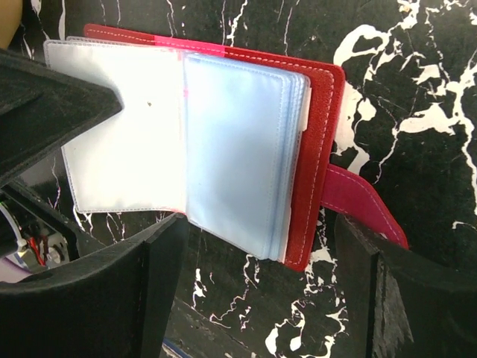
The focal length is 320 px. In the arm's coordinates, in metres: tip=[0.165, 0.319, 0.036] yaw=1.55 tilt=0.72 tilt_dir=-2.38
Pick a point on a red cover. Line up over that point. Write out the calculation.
Red cover: pixel (325, 74)
Spot straight below the gripper: (271, 211)
Gap right in the picture ≈ 0.021 m
Gap up in the picture ≈ 0.064 m
Picture right, in the arm's axes = (cos(yaw), sin(yaw)) = (cos(1.55), sin(1.55)) = (0.021, 1.000)
Picture up, in the arm's axes = (-sin(yaw), cos(yaw)) = (-1.000, 0.021)
Move = gap right × picture right + gap up × picture up = 0.021 × (0.021, 1.000) + 0.064 × (-1.000, 0.021) = (-0.064, 0.022) m
Target = tip + move = (0.165, 0.319) + (-0.064, 0.022) = (0.101, 0.341) m
Distance to move = √((-0.064)² + 0.022²) = 0.068 m
Already lined up (within 0.02 m)? 0.068 ≥ 0.02, so no
